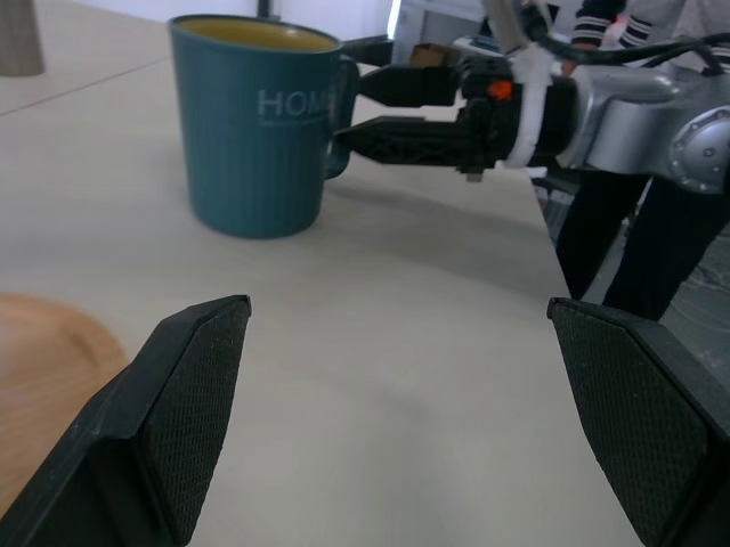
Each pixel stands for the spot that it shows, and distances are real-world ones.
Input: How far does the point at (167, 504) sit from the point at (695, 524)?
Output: 7.3 cm
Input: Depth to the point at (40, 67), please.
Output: 38.9 cm
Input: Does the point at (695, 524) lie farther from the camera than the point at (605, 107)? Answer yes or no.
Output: no
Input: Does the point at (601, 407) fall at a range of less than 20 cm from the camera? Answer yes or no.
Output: yes
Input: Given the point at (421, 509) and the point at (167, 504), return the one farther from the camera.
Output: the point at (421, 509)
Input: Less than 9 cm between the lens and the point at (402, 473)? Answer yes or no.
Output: no
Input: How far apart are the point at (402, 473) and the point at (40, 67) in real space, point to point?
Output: 45.3 cm
